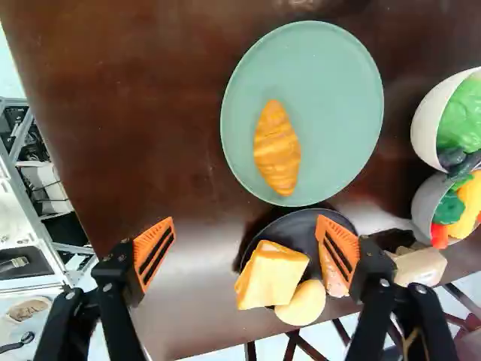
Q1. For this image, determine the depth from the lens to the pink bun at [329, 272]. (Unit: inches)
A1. 13.2 in

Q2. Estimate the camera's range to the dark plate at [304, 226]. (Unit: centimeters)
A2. 34.6 cm

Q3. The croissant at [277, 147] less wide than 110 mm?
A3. yes

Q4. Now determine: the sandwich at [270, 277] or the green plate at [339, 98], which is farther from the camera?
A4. the sandwich

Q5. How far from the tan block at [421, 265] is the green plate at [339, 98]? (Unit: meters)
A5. 0.383 m

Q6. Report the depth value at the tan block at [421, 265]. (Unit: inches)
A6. 14.3 in

